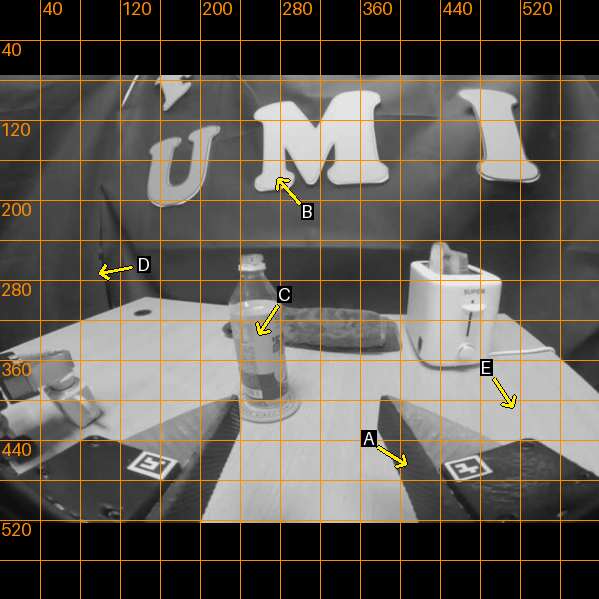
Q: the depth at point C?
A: 0.296 meters
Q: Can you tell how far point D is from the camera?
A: 1.096 meters
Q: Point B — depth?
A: 0.690 meters
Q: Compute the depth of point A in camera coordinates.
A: 0.090 meters
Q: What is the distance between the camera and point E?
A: 0.252 meters
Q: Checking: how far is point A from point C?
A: 0.227 meters
